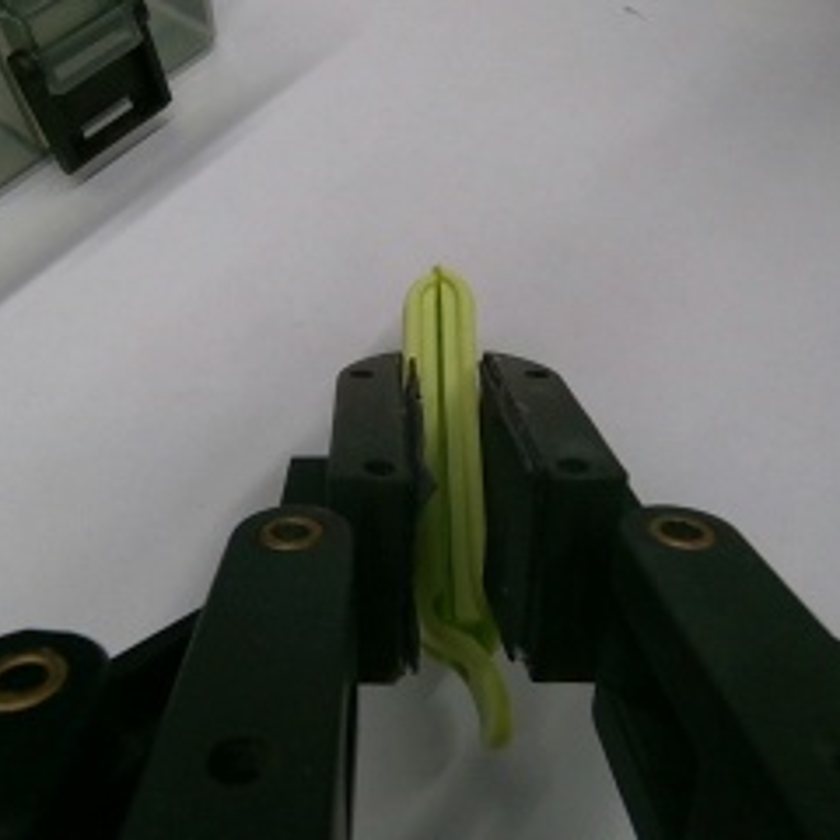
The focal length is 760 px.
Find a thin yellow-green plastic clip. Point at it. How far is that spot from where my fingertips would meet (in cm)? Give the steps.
Where the fingertips would meet: at (460, 433), depth ≈ 11.2 cm
Thin yellow-green plastic clip: at (439, 358), depth ≈ 10.2 cm
Ahead = object depth - fingertip depth = 10.2 - 11.2 = -1.0 cm
Right of the fingertips ≈ -0.4 cm
Down from the fingertips ≈ -1.0 cm
Straight-line distance = sqrt(ahead^2 + right^2 + down^2) = sqrt((-1.0)^2 + (-0.4)^2 + (-1.0)^2) = 1.5 cm
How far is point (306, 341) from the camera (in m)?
0.14
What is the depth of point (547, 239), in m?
0.15
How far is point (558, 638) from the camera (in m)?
0.08
